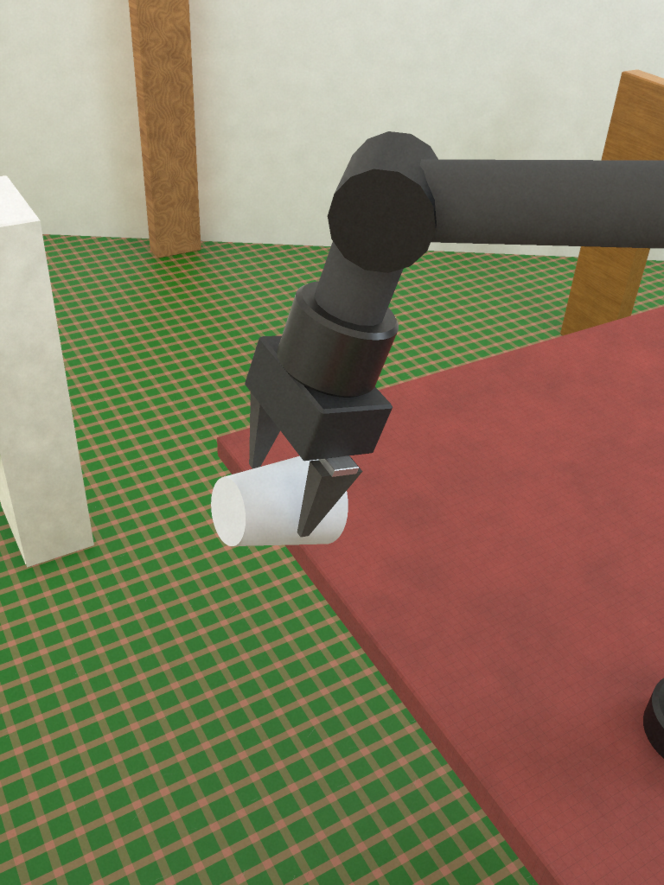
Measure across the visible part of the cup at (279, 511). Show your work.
True size ≈ 5.9 cm
Edge pixels: (278, 461), (280, 544)
Size in the image = √((280 − 278)² + (544 − 461)²) = 83 px
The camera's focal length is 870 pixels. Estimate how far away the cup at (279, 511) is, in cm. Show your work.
Distance = focal length × true size ÷ size in the image = 870 × 5.9 ÷ 83 = 61.8 cm
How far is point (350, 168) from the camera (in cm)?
48.7
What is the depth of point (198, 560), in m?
2.12
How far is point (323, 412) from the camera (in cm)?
52.4
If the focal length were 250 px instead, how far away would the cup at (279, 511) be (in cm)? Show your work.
Distance = focal length × true size ÷ size in the image = 250 × 5.9 ÷ 83 = 17.8 cm
